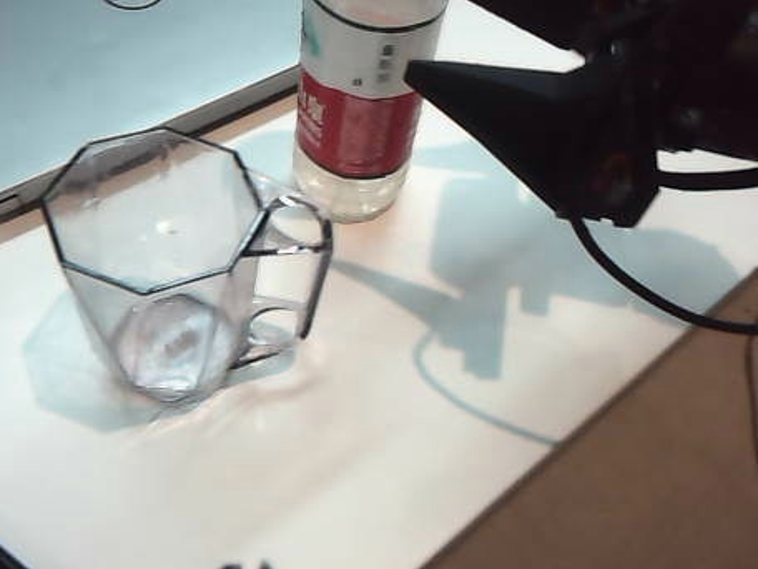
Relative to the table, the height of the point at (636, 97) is 142 mm.
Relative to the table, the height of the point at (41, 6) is 20 mm.
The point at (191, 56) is 21 mm above the table.
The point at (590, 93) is 140 mm above the table.
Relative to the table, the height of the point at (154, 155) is 93 mm.
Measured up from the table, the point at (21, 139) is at 21 mm.
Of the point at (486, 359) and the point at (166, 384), the point at (166, 384) is higher.
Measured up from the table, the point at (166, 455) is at 0 mm.
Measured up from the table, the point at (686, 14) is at 164 mm.
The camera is 315 mm above the table.
